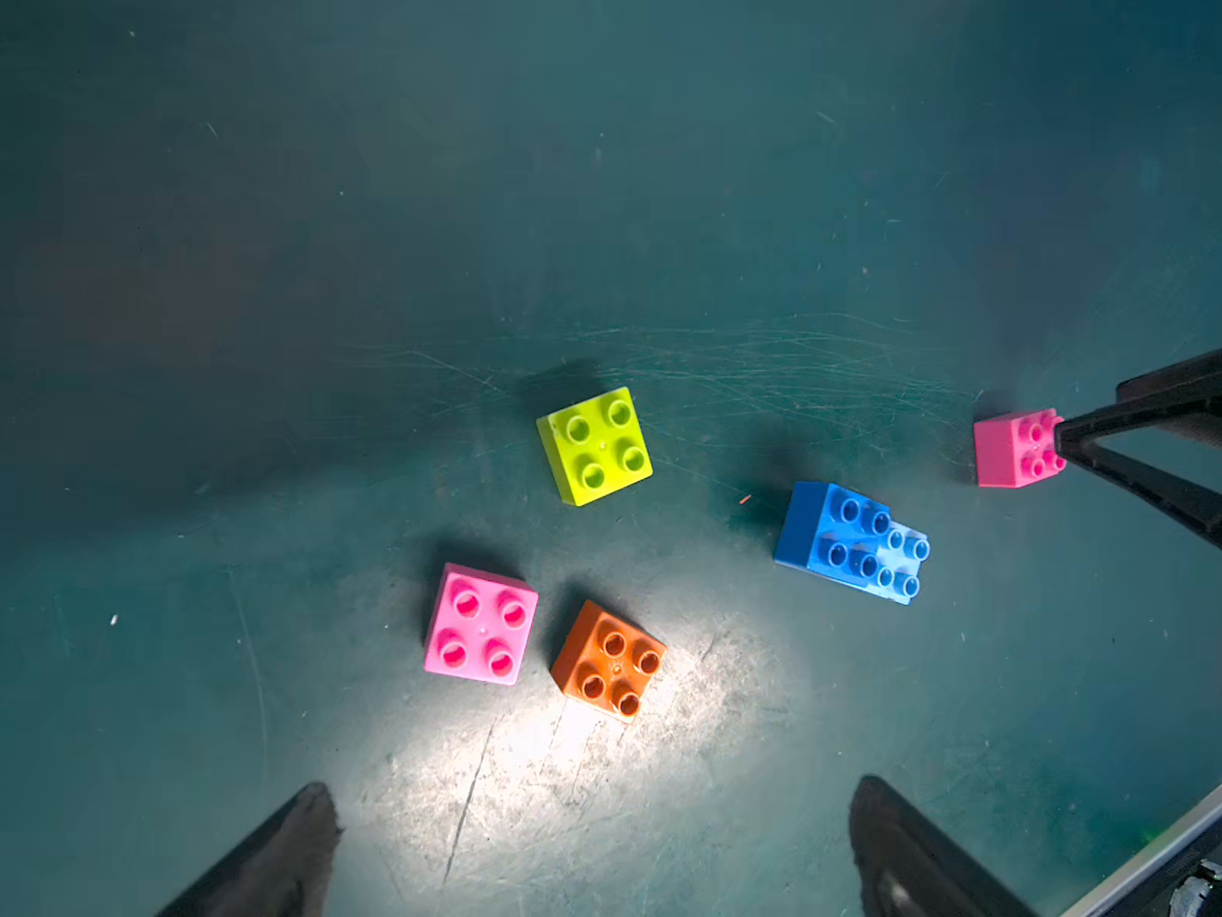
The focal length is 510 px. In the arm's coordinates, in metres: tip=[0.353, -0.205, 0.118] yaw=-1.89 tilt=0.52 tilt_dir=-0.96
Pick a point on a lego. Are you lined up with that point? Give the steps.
Lego: pixel (596, 445)
Where the gripper would land: (517, 619)
Gap right in the picture ~ 0.028 m
Gap up in the picture ~ 0.055 m
Picture right, in the arm's axes = (cos(yaw), sin(yaw)) = (cos(-1.89), sin(-1.89)) = (-0.314, -0.949)
Picture up, in the arm's axes = (-sin(yaw), cos(yaw)) = (0.949, -0.314)
Move = gap right * picture right + gap up * picture up = 0.028 * (-0.314, -0.949) + 0.055 * (0.949, -0.314) = (0.043, -0.044) m
Target = tip + move = (0.353, -0.205) + (0.043, -0.044) = (0.396, -0.249) m
Distance to move = sqrt(0.043**2 + (-0.044)**2) = 0.062 m
Lined up (within 0.02 m)? 0.062 >= 0.02, so no
